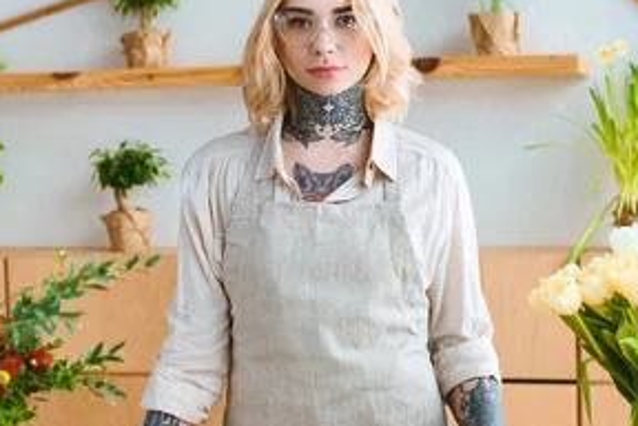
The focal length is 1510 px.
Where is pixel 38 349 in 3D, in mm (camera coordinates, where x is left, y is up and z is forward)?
(315, -153, 1684)

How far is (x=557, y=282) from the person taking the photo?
75.6 inches

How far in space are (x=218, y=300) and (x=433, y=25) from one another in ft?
6.13

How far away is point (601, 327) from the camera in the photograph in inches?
76.8

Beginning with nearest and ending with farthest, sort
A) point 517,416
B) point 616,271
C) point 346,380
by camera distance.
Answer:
point 616,271
point 346,380
point 517,416

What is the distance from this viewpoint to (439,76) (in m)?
3.97

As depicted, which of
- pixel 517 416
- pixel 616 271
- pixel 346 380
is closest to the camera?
pixel 616 271

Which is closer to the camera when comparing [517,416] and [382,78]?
[382,78]

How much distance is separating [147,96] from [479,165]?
0.96 m

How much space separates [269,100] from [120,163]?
5.46 feet

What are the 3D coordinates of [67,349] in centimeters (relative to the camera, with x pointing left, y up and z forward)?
(66, -36, 393)

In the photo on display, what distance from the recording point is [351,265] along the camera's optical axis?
2.38 metres

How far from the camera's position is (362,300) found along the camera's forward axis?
2.38m

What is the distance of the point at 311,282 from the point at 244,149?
0.25 m

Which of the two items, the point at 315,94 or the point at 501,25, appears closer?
the point at 315,94

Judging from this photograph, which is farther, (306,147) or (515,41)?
(515,41)

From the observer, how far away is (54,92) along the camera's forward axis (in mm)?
4308

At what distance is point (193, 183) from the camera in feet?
7.99

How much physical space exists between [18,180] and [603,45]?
169cm

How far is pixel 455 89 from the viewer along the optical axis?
4136 mm

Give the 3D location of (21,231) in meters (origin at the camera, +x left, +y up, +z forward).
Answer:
(0.86, -0.05, 4.34)

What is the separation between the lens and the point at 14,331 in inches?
64.1

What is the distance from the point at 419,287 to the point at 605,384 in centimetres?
154
